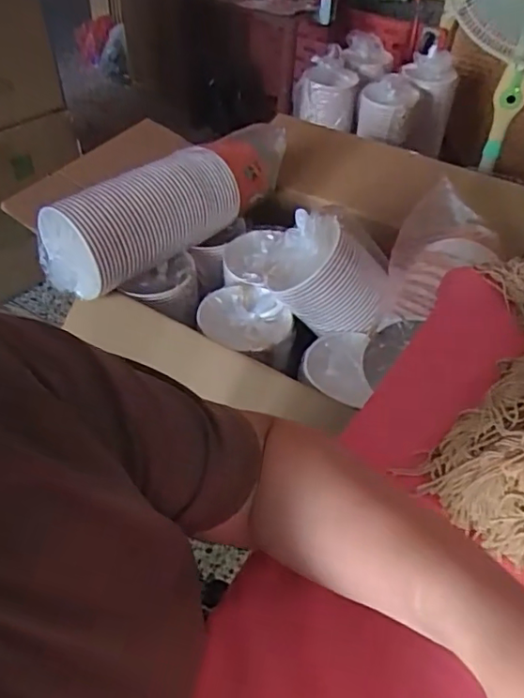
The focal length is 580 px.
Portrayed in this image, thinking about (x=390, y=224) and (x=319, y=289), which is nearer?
(x=319, y=289)

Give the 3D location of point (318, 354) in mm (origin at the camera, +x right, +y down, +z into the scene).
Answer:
(94, 9, 959)

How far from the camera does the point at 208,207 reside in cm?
107.0

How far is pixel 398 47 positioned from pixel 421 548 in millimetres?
2545

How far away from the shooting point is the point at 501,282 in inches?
23.60

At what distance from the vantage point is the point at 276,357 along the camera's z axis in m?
0.961

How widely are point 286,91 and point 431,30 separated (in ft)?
1.941

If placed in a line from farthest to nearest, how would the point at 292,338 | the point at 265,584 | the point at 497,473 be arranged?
the point at 292,338
the point at 497,473
the point at 265,584

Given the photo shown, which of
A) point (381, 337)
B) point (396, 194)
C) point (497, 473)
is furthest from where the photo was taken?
point (396, 194)

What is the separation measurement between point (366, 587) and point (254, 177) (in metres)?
0.979

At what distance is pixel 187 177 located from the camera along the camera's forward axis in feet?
3.497

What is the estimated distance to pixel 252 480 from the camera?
365mm

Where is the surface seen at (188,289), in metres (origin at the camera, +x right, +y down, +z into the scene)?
(-0.138, -0.112, 1.089)

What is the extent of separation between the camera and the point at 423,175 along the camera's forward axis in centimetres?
124.8

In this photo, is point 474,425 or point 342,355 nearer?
point 474,425

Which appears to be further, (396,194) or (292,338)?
(396,194)

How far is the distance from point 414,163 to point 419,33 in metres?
1.329

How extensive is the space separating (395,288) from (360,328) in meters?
0.132

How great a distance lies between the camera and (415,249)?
39.38 inches

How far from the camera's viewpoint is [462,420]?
0.470m

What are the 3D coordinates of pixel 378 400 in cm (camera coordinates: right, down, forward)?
(10.9, 4.8, 53.9)

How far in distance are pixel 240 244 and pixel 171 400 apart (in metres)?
0.876

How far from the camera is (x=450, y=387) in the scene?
0.531m
